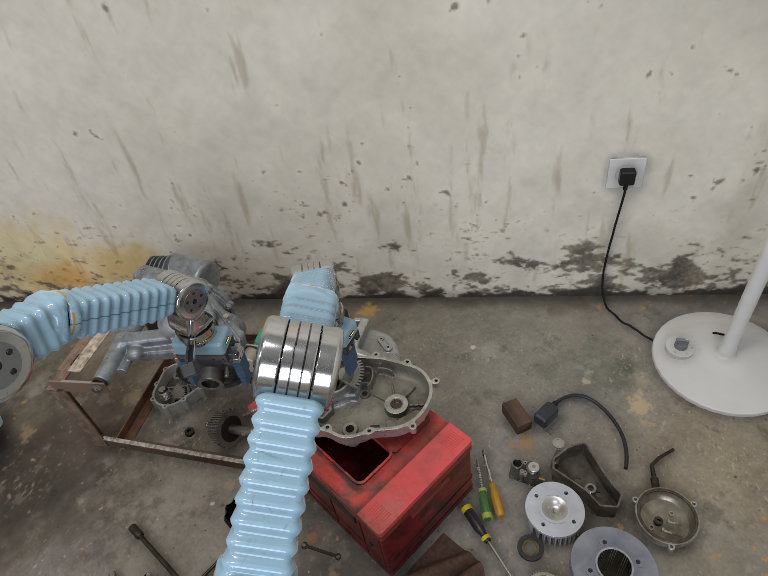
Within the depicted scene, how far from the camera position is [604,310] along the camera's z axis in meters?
1.675

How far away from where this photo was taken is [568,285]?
1702mm

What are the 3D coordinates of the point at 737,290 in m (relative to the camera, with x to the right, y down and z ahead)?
(0.978, 0.007, 1.651)

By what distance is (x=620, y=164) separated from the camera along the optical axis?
1404mm

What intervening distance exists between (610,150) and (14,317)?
48.61 inches

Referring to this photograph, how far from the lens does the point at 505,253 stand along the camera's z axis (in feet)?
5.390

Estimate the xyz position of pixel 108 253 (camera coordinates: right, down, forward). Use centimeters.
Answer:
(-83.1, -10.4, 180.1)

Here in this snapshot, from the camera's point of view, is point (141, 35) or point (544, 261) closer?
point (141, 35)

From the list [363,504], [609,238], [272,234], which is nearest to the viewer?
[363,504]

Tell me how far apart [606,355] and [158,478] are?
117.4 centimetres

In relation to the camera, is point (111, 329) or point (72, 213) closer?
point (111, 329)

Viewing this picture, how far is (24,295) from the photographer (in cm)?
198.0

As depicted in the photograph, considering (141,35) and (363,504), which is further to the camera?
(141,35)

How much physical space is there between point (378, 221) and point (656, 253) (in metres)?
0.746

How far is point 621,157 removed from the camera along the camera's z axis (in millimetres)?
1398

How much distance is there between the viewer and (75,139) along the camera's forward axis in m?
1.523

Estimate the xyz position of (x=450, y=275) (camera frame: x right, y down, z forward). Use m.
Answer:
(0.192, -0.036, 1.721)

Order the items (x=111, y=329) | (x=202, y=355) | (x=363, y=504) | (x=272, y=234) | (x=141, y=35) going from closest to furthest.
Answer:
1. (x=111, y=329)
2. (x=202, y=355)
3. (x=363, y=504)
4. (x=141, y=35)
5. (x=272, y=234)

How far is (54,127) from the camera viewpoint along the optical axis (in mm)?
1504

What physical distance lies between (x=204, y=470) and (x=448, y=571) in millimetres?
633

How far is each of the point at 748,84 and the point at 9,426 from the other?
6.542 feet

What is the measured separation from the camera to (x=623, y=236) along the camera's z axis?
1562 mm

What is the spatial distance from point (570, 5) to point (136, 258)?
1362 millimetres
